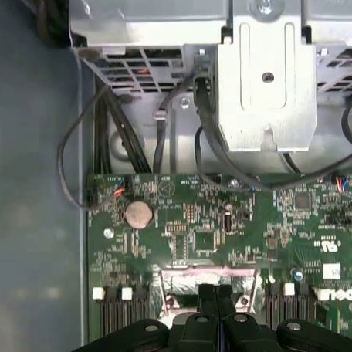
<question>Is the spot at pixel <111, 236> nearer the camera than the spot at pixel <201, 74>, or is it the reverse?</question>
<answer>the spot at pixel <201, 74></answer>
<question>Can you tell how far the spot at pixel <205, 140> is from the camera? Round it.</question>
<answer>24 cm</answer>
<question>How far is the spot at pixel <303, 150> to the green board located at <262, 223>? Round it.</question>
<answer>9 cm</answer>
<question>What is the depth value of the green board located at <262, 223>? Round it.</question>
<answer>23 cm</answer>
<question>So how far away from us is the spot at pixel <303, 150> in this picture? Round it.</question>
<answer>15 cm</answer>
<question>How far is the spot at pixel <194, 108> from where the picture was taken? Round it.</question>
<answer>24 cm</answer>
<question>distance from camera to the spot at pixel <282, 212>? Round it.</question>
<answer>22 cm</answer>
